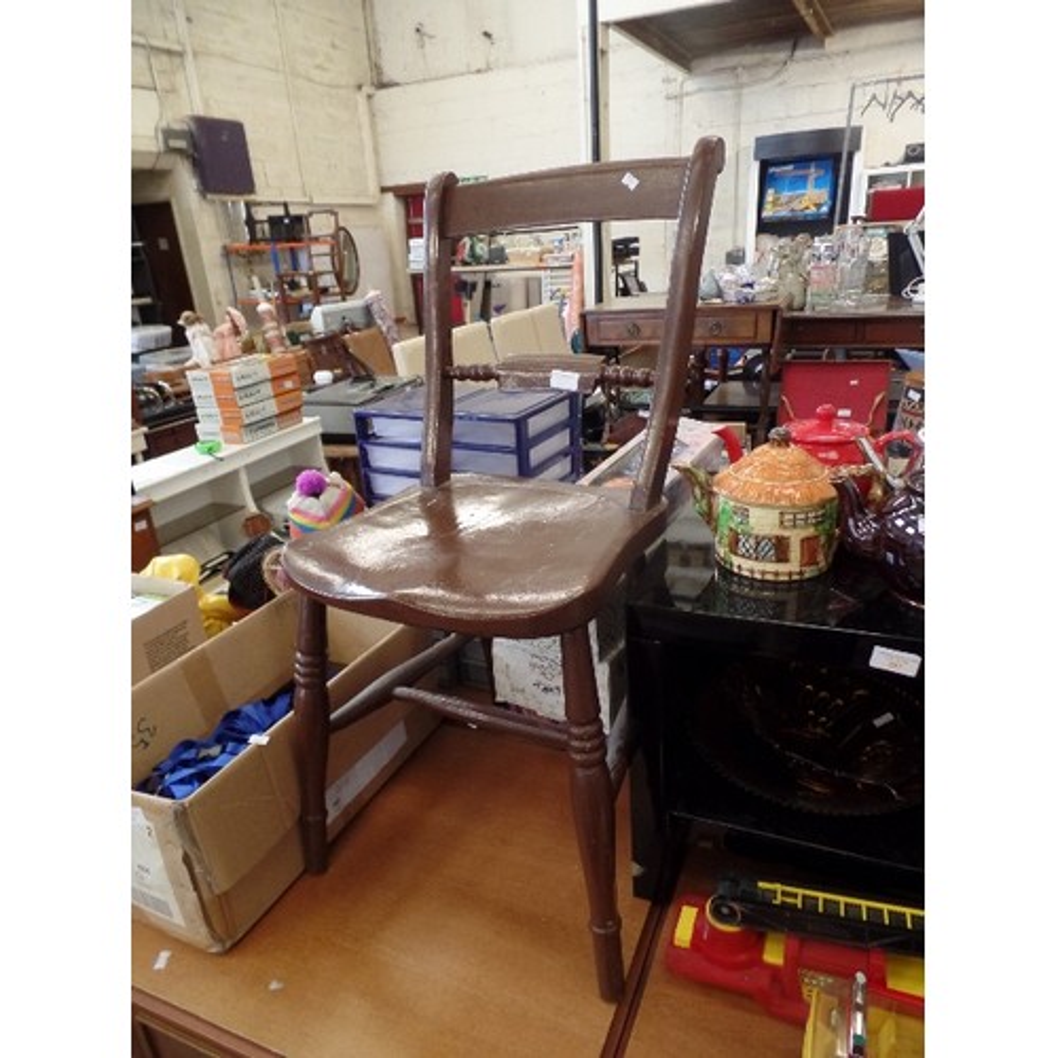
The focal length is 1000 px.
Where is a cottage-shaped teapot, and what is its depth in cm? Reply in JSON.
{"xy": [769, 511], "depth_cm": 109.6}
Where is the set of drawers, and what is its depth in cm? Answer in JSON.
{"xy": [475, 436], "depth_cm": 182.1}
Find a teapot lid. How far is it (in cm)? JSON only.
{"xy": [777, 475], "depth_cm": 110.8}
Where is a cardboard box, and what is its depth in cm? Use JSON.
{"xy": [254, 788], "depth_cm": 126.8}
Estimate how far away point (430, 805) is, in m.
1.52
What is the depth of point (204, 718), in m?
1.46
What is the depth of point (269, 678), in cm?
158.8
